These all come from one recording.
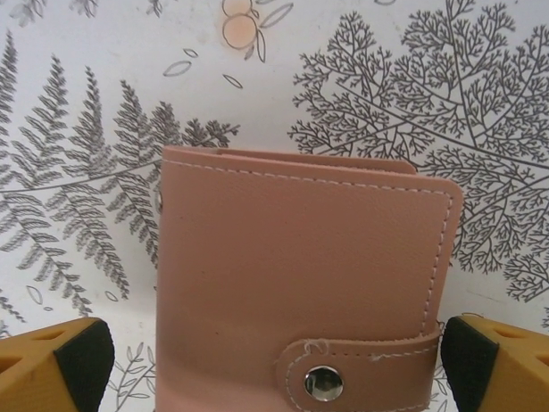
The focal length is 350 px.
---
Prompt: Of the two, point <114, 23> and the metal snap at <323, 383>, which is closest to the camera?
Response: the metal snap at <323, 383>

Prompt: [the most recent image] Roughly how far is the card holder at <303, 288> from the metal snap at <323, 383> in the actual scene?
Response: 1.0 inches

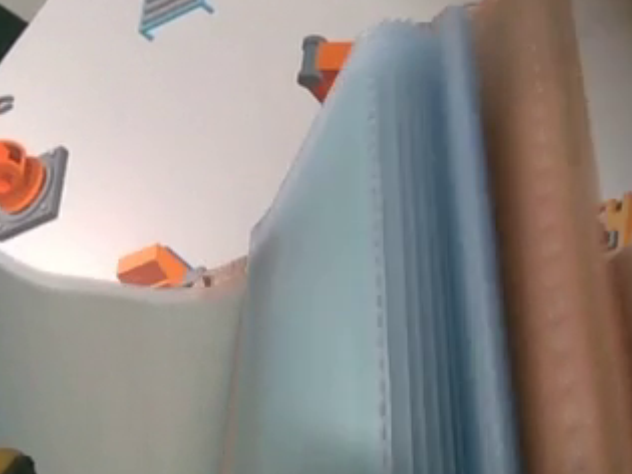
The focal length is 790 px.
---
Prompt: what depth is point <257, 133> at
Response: 32.2 inches

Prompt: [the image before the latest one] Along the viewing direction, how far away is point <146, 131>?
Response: 4.4 inches

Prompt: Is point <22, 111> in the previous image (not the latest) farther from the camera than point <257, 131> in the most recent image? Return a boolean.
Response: false

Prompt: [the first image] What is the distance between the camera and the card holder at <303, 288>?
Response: 3.2 inches

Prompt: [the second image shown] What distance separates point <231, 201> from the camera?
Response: 32.1 inches

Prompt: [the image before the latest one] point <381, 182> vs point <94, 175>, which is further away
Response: point <94, 175>

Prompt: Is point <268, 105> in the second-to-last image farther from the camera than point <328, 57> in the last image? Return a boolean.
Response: false

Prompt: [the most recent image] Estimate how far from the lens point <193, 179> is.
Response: 32.4 inches

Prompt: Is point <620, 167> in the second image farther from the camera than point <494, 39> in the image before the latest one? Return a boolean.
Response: true

